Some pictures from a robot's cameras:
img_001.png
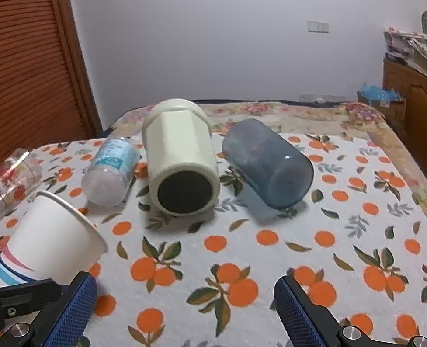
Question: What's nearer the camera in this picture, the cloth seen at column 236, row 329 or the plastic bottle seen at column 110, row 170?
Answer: the cloth

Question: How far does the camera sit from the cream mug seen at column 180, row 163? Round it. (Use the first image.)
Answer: 24 centimetres

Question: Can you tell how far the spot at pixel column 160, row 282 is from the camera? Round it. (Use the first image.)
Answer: 21 centimetres

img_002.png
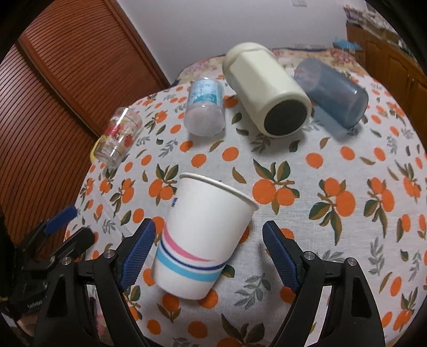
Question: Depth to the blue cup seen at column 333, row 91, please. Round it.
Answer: 13 centimetres

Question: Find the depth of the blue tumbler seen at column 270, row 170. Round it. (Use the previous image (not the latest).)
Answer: 25 centimetres

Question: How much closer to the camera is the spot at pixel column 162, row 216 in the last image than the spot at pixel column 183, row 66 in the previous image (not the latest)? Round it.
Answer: 190 centimetres

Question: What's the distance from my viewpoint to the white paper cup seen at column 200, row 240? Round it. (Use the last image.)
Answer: 10 centimetres

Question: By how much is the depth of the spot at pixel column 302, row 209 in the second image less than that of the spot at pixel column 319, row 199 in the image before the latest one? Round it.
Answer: 15 centimetres

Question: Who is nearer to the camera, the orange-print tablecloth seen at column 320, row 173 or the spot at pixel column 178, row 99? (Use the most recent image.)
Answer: the orange-print tablecloth seen at column 320, row 173

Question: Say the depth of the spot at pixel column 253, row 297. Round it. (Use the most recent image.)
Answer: 11 centimetres

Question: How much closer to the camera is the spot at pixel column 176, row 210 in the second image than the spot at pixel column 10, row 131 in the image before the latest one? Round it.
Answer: 68 centimetres

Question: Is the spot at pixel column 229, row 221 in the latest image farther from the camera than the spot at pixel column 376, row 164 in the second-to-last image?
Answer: no

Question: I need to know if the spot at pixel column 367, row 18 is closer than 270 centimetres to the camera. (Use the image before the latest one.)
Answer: yes

